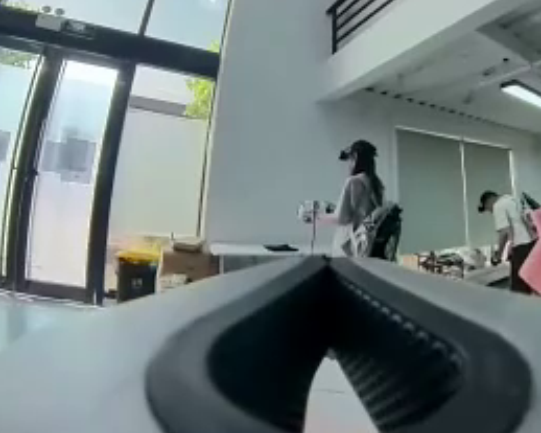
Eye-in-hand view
Input: What's the range from the camera to pixel column 262, row 7? Answer in centimeters. Roughly is fine. Format: JSON
Output: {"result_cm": 311}
Input: Tell me how far into the scene pixel column 197, row 7 sits, measured from the camera. Answer in centimeters. Roughly is fine. Format: JSON
Output: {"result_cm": 310}
Input: Please tell me the depth of pixel column 82, row 11 as seen from the camera. Answer in centimeters. Roughly is fine. Format: JSON
Output: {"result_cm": 270}
Input: how far away is pixel column 264, row 44 from the camera in this shot
Answer in centimeters. Roughly is fine. Format: JSON
Output: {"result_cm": 314}
